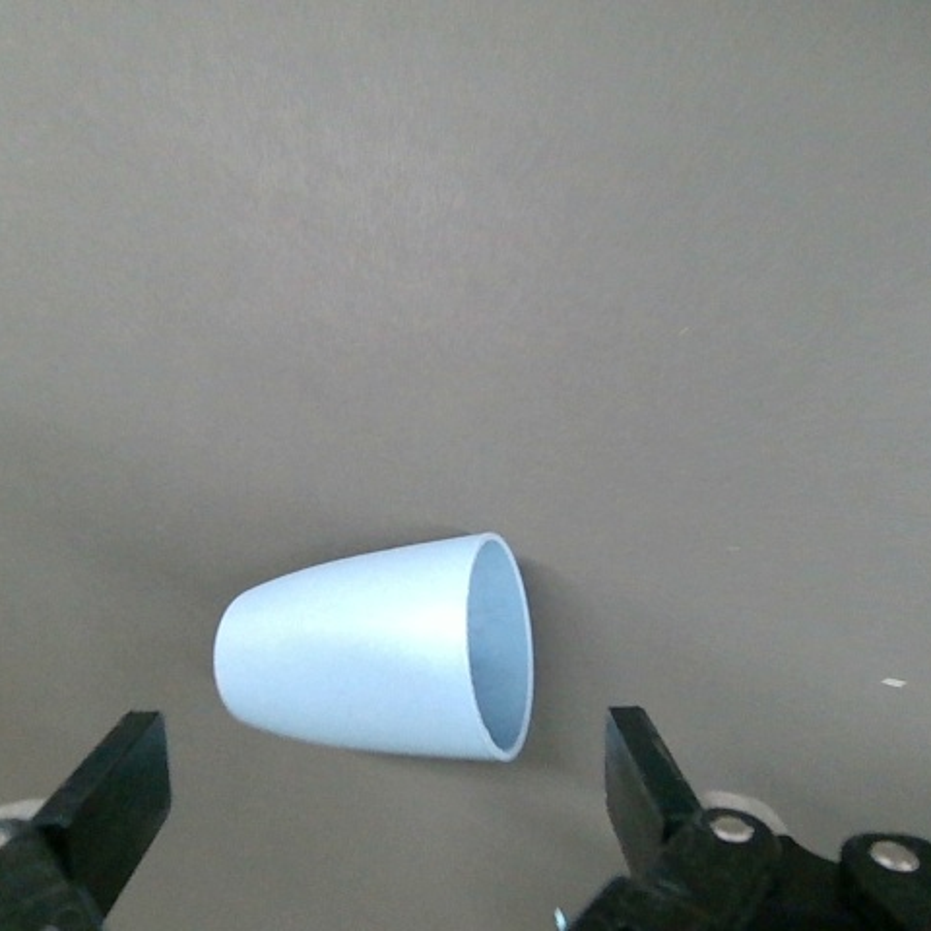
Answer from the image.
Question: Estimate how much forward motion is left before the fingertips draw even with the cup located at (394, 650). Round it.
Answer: around 8 cm

